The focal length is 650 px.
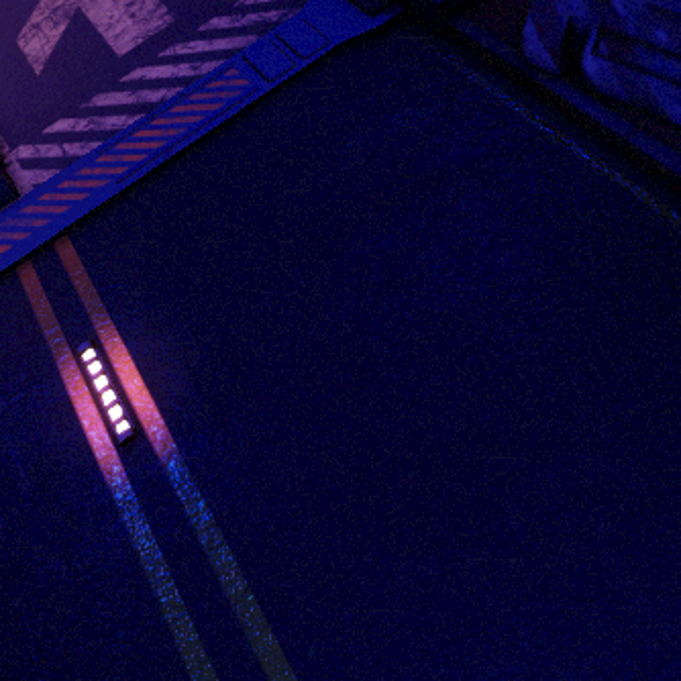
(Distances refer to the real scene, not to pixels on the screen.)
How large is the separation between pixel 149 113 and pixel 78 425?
385cm

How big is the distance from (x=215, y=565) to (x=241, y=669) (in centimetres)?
74

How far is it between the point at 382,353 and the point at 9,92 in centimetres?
680

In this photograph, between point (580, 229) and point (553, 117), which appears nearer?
point (580, 229)

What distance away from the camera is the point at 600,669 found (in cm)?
400

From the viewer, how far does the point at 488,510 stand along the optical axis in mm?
4592

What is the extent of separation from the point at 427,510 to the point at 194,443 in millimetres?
2007

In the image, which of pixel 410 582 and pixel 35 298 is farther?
pixel 35 298

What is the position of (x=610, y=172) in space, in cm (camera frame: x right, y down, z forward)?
(231, -145, 566)

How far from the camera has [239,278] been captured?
20.2 feet

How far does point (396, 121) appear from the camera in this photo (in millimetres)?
6593

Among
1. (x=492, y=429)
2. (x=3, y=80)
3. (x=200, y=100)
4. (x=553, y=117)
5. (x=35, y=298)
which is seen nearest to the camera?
(x=492, y=429)

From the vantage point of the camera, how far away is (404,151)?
251 inches

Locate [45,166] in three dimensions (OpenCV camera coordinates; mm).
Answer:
(-3549, -2096, 7719)

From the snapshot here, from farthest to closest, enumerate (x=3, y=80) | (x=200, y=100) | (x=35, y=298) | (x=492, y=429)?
(x=3, y=80) → (x=200, y=100) → (x=35, y=298) → (x=492, y=429)

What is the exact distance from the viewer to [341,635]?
175 inches

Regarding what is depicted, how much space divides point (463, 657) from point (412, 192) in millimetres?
3900

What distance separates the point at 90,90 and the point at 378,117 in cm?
400

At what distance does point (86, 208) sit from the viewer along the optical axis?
7047mm

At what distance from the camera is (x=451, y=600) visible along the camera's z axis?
14.4 ft

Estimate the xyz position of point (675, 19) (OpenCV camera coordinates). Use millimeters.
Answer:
(2515, -2420, 4955)

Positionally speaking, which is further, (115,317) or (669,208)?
(115,317)

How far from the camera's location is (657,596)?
411 cm
